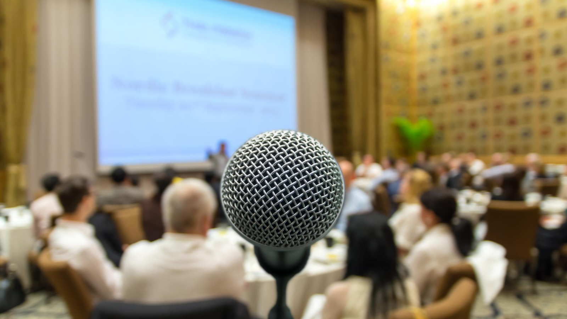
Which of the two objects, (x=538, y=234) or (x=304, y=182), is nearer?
(x=304, y=182)

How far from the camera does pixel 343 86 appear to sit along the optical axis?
38.0 ft

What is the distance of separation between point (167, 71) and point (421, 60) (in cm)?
782

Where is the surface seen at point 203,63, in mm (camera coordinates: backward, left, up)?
(-8203, 1643, 1969)

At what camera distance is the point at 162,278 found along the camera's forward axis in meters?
1.65

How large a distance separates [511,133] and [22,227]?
10545 millimetres

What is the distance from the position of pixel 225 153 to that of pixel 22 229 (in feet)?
13.6

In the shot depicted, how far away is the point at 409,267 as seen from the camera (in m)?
2.43

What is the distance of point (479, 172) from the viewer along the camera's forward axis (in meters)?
9.38

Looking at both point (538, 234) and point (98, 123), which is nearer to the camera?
point (538, 234)

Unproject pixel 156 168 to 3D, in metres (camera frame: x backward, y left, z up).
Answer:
(-7.65, 2.42, -0.17)

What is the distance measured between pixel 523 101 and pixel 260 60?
662 cm

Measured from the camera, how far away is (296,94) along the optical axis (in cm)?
975

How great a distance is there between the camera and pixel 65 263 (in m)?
1.99

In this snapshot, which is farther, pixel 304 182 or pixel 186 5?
pixel 186 5

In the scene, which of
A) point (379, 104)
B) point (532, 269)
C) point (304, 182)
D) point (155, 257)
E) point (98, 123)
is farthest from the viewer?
point (379, 104)

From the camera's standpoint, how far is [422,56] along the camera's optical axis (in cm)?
1201

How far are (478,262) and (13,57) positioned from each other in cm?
743

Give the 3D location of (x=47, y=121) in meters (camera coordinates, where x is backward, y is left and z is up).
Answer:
(-7.16, 4.22, 0.69)

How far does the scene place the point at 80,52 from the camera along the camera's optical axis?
7.32m

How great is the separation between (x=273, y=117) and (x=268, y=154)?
8.64 meters

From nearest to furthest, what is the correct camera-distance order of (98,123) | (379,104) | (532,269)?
(532,269) → (98,123) → (379,104)

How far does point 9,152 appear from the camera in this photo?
664 centimetres
